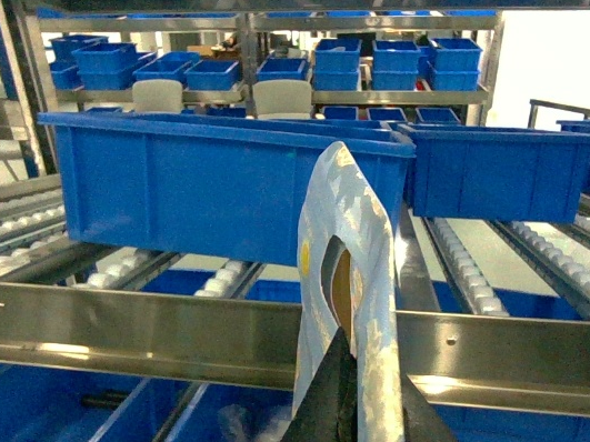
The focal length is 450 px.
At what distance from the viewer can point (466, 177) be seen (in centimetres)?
83.3

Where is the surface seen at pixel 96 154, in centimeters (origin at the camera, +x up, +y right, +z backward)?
(8.4, -25.4, -58.8)

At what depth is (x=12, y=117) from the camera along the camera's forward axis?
118.1 centimetres

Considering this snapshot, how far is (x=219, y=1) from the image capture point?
44.14 inches

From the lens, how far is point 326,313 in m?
0.122

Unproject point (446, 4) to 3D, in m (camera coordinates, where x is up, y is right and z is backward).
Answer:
(0.508, 0.356, -1.055)

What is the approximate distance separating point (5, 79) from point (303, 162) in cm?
97.9

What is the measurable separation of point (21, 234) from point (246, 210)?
1.694 ft

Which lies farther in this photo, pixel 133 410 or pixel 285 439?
pixel 133 410

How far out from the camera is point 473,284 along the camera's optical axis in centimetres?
54.4

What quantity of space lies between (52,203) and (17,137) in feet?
0.833

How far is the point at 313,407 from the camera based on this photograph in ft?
0.233

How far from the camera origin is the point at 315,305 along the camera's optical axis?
0.433 feet

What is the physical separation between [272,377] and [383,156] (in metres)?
0.272

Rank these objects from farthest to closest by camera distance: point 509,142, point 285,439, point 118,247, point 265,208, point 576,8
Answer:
point 576,8 > point 509,142 > point 118,247 > point 265,208 > point 285,439

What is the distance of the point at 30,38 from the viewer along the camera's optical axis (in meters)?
1.124

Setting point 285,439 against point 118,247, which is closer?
point 285,439
